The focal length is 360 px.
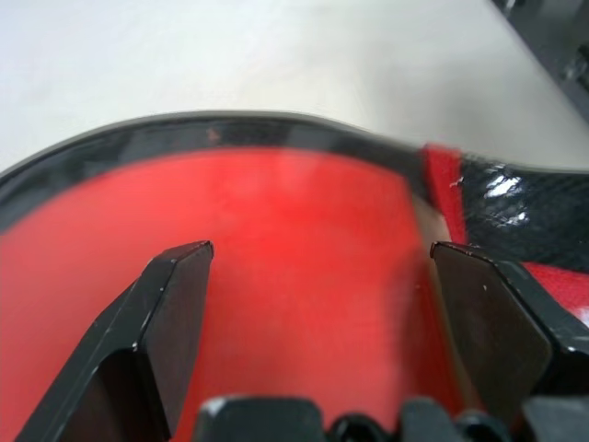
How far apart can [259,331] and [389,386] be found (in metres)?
0.036

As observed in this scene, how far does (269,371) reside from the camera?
0.299 feet

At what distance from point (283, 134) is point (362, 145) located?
30 mm

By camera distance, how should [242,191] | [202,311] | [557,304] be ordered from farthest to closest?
[242,191] → [202,311] → [557,304]

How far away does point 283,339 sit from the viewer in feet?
0.318

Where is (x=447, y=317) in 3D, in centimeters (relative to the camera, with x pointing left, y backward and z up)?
(-4.0, -9.4, -2.5)

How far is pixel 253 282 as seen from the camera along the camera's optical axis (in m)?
0.105

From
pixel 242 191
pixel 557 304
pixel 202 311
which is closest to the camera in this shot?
pixel 557 304

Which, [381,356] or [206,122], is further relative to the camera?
[206,122]

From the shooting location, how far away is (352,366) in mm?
93

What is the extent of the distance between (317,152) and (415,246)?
0.160 ft

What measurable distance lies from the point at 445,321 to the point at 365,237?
0.033 m

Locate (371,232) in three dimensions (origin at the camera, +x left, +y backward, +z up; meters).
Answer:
(-0.024, -0.114, -0.003)

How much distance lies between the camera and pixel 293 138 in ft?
0.448

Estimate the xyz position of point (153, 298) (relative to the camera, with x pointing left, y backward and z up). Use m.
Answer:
(0.026, -0.067, -0.014)

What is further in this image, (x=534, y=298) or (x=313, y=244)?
(x=313, y=244)

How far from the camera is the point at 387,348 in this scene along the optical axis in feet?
0.313

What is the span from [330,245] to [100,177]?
0.287 ft

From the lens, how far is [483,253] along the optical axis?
83mm

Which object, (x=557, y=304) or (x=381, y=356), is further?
(x=381, y=356)

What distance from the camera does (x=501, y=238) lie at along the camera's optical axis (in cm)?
10.5

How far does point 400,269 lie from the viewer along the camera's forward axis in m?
0.107

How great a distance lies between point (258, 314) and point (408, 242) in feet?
0.164
